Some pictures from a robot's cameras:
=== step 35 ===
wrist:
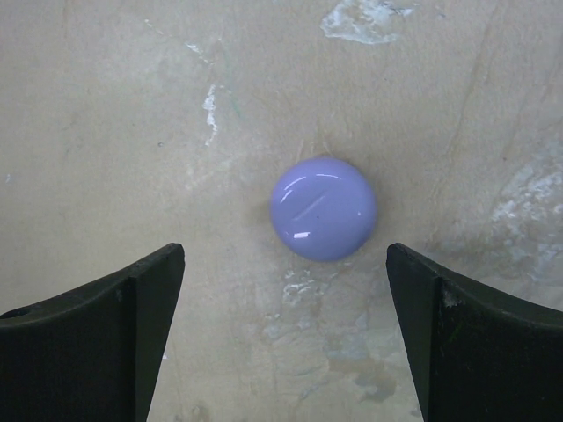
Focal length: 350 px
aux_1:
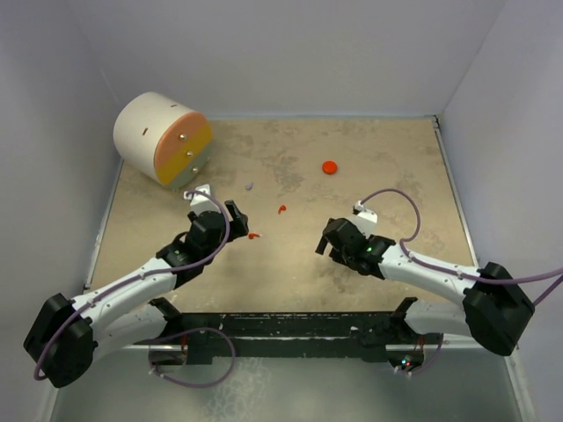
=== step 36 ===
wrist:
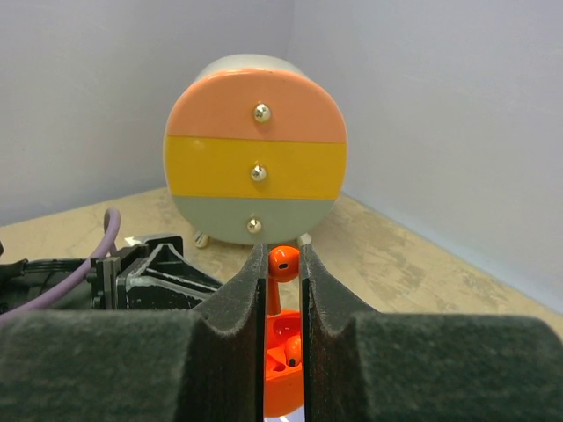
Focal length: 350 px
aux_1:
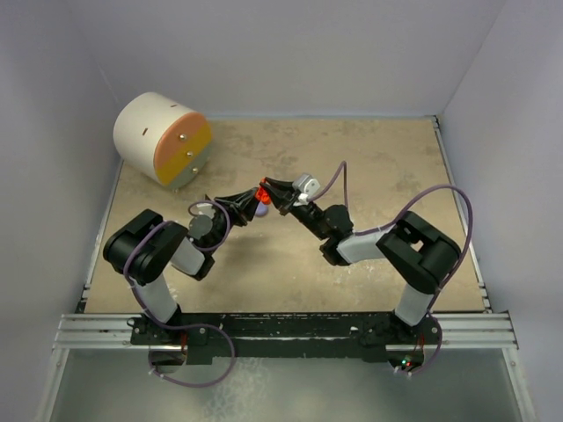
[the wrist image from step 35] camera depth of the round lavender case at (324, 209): 15.3 centimetres
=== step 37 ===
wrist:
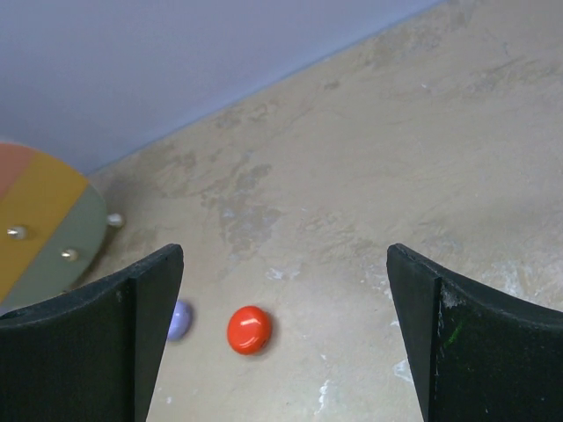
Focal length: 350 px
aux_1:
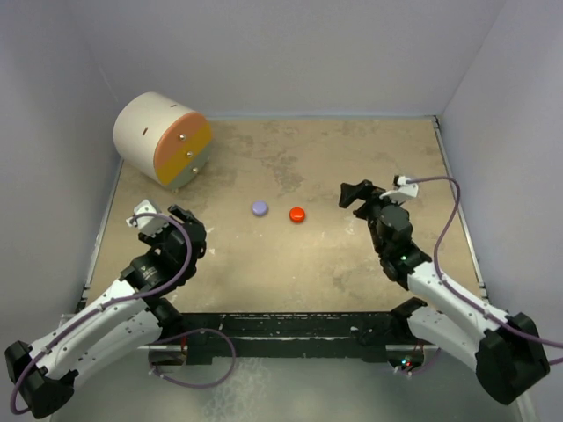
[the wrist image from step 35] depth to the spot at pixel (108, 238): 21.3 centimetres
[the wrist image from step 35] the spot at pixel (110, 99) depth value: 18.8 centimetres
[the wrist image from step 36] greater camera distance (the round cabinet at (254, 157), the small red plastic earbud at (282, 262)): the round cabinet
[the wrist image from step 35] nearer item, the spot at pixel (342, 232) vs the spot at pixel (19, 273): the spot at pixel (342, 232)
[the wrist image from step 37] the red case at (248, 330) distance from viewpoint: 34.6 centimetres
